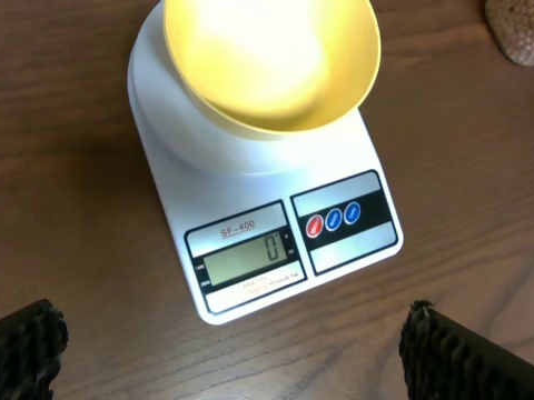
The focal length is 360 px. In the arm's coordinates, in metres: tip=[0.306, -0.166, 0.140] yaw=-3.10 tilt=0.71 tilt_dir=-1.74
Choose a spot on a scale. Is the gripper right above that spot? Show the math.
Scale: pixel (171, 167)
Going straight down, the gripper lands at: (199, 304)
Gap right in the image ≈ -0.021 m
Gap up in the image ≈ 0.083 m
Image right, in the arm's axes = (cos(yaw), sin(yaw)) = (cos(-3.10), sin(-3.10)) = (-0.999, -0.042)
Image up, in the arm's axes = (-sin(yaw), cos(yaw)) = (0.042, -0.999)
Move = gap right × image right + gap up × image up = -0.021 × (-0.999, -0.042) + 0.083 × (0.042, -0.999) = (0.024, -0.082) m
Target = tip + move = (0.306, -0.166) + (0.024, -0.082) = (0.330, -0.248) m
Distance to move = √(0.024² + (-0.082)²) = 0.085 m
Lined up (within 0.02 m)? 0.085 ≥ 0.02, so no
